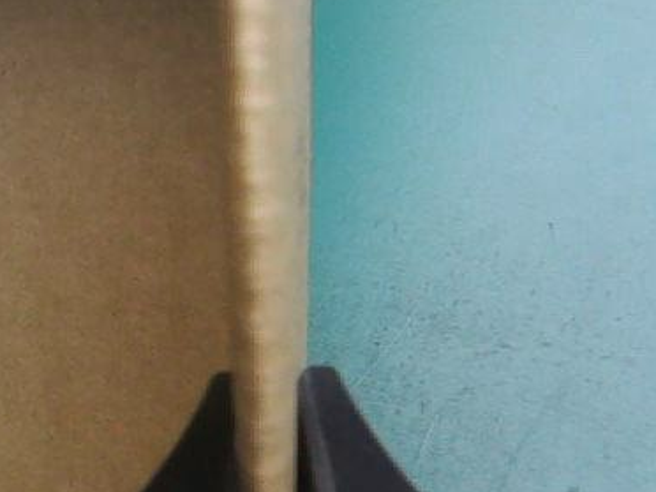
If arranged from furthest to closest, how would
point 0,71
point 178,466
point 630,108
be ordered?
point 630,108
point 0,71
point 178,466

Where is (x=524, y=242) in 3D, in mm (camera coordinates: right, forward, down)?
(109, 496, -2)

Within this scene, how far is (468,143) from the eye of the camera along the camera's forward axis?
1.734 ft

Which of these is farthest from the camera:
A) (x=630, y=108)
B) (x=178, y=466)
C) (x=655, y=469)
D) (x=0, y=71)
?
(x=630, y=108)

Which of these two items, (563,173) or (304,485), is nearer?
(304,485)

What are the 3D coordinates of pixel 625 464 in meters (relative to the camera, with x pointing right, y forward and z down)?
(0.142, 0.440, 0.105)

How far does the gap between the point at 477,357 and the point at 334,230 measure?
10.9cm

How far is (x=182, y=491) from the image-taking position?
0.286ft

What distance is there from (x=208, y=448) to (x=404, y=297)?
0.397m

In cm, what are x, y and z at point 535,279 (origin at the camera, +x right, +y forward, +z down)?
(11.2, 48.6, 1.8)

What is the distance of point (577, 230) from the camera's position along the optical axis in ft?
1.628

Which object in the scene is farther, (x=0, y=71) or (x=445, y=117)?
(x=445, y=117)

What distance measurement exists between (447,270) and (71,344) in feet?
1.126

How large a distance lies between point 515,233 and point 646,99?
0.118 meters

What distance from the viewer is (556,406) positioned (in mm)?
455

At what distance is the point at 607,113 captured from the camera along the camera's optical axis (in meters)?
0.528

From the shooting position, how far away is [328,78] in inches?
22.04

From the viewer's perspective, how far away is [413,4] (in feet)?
1.902

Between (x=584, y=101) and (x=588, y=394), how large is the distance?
0.180 meters

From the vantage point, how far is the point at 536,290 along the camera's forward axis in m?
0.483

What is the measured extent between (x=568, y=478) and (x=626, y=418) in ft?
0.140

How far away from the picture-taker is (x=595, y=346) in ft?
1.531

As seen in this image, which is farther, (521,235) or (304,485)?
(521,235)
